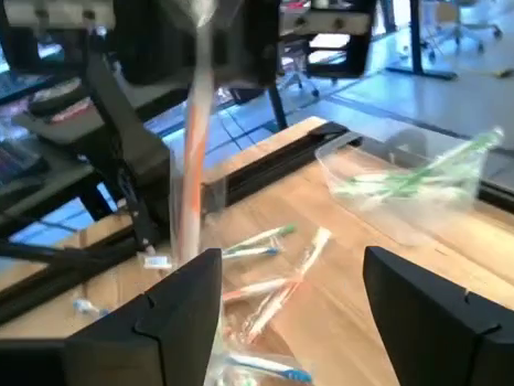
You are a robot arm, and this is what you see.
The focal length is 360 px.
> Would you say the toothbrush at (239, 360) is less than 19 centimetres from the gripper's fingertips?
No
